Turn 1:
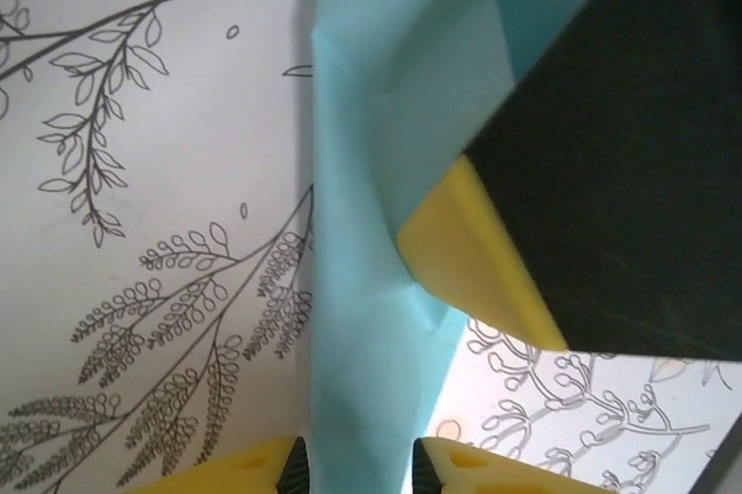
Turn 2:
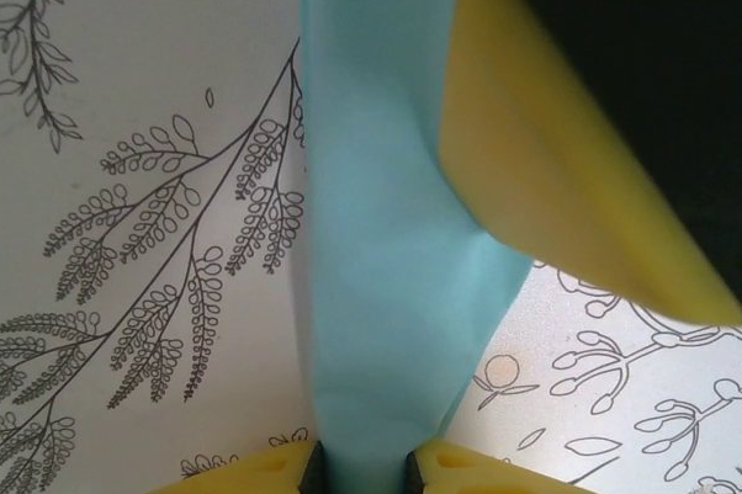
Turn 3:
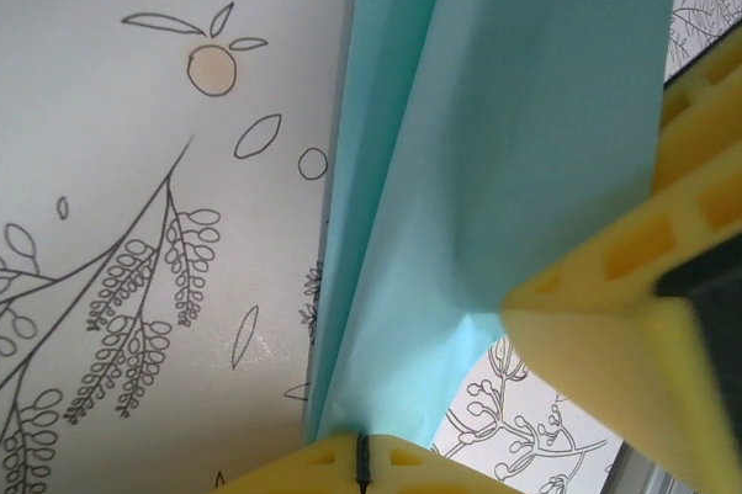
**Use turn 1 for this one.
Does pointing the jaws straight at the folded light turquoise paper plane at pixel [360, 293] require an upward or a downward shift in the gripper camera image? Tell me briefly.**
Up in the wrist-cam view.

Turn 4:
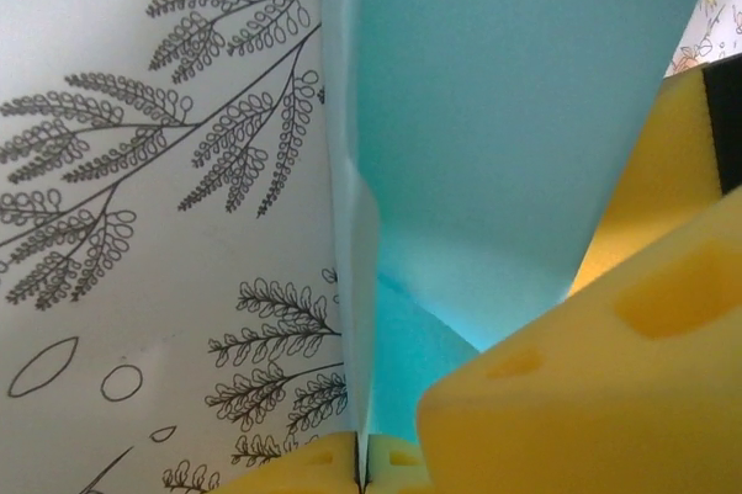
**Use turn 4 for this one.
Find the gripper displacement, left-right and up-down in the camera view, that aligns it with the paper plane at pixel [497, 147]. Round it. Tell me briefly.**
About 3 cm to the right and 5 cm up.

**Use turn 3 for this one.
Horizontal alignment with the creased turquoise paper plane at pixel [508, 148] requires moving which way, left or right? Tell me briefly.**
I'd say right.

